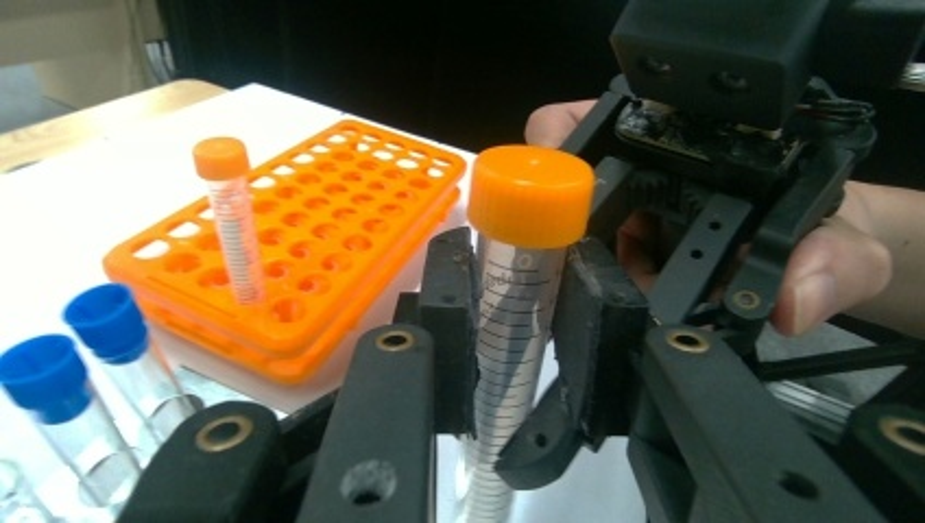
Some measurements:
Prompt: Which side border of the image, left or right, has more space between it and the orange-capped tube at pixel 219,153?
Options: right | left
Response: right

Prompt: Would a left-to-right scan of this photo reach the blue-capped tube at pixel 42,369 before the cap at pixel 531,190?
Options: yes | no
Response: yes

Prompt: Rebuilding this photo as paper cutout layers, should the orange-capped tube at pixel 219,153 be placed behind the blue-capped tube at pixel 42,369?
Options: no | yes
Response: yes

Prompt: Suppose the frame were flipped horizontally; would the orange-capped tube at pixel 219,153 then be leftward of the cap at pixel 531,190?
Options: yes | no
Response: no

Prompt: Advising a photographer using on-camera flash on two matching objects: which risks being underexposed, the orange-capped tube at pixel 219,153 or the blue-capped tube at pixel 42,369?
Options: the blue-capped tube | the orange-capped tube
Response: the orange-capped tube

